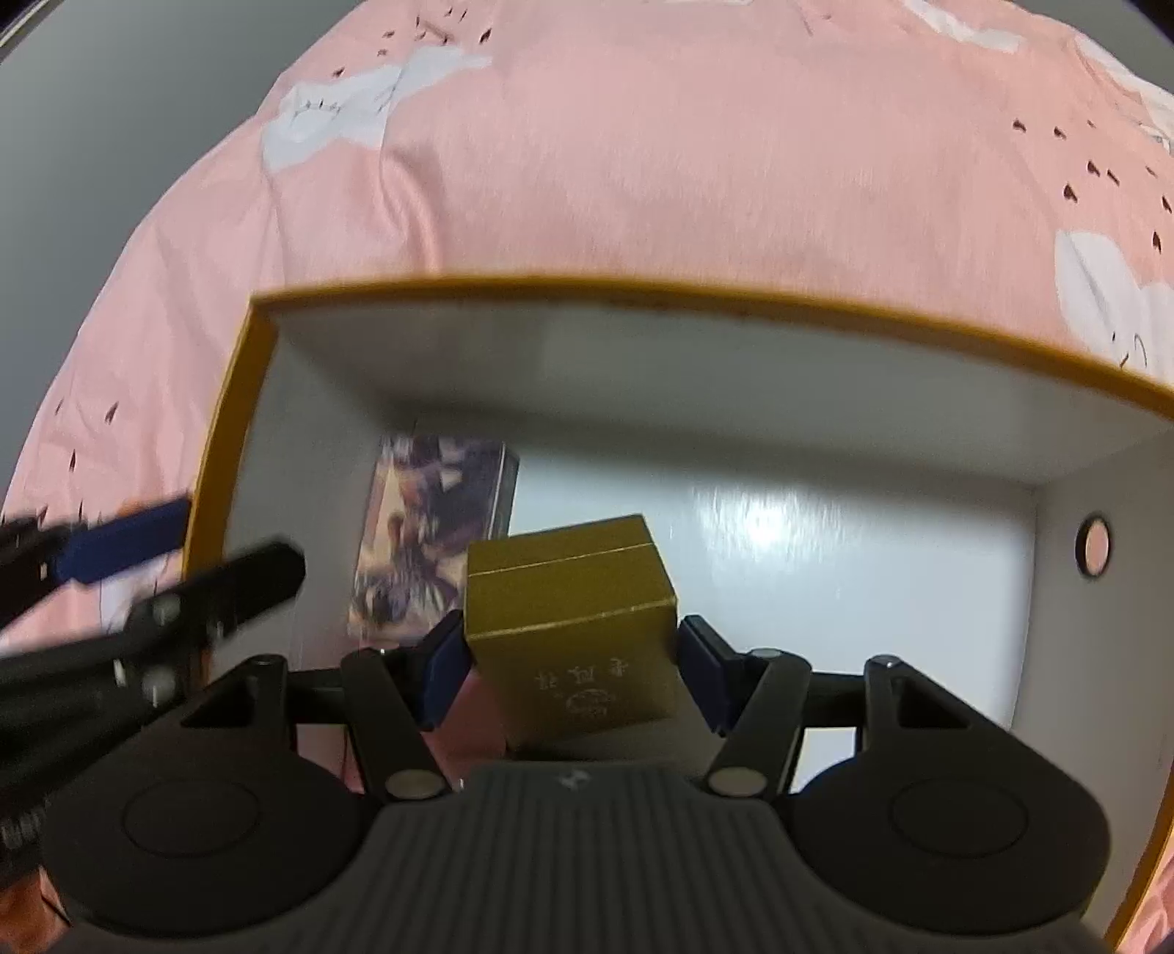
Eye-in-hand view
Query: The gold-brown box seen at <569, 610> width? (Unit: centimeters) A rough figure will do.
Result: roughly 5 cm
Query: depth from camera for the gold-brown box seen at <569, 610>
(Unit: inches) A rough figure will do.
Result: I'd say 5 in.
